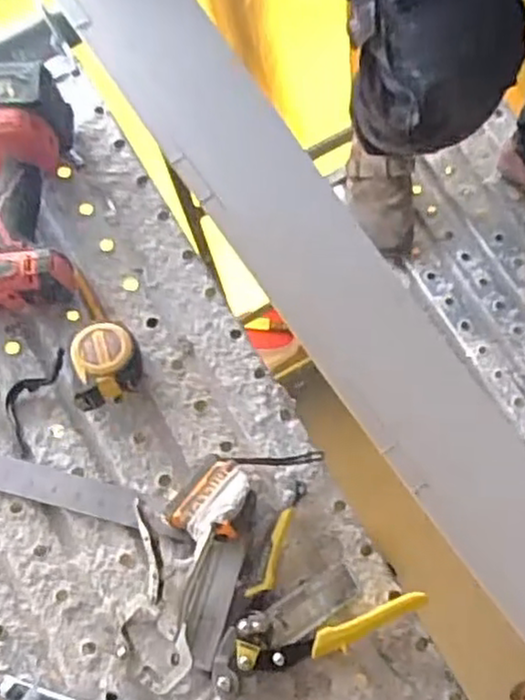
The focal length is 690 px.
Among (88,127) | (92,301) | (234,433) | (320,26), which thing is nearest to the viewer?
(234,433)

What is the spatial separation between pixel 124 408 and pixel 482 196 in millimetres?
803

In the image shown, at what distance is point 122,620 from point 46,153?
0.479 m

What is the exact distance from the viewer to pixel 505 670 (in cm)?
192.0

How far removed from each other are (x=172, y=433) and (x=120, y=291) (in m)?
0.163

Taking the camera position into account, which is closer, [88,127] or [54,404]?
[54,404]

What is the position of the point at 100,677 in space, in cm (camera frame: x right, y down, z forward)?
(-15.2, 30.6, 60.4)

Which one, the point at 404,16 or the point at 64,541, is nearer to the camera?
the point at 64,541

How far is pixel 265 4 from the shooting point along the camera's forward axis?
1.284 m

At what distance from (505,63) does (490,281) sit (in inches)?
17.44

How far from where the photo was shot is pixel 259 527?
2.118 feet

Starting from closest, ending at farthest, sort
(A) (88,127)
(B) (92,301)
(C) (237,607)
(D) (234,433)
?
(C) (237,607) < (D) (234,433) < (B) (92,301) < (A) (88,127)

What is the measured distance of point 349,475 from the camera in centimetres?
201.4

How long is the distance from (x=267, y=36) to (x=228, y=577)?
1.041m

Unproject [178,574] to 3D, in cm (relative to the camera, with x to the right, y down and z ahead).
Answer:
(-7.7, 20.7, 60.9)

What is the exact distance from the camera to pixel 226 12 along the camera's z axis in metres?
1.319

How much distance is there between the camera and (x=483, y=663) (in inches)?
76.26

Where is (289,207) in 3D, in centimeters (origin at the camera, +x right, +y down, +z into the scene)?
(3.9, -16.3, 91.9)

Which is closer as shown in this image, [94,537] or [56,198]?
[94,537]

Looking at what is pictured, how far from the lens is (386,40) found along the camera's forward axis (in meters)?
0.809

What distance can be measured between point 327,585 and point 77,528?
0.250m

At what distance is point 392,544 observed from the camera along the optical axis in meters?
2.013

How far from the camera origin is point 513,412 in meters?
1.081
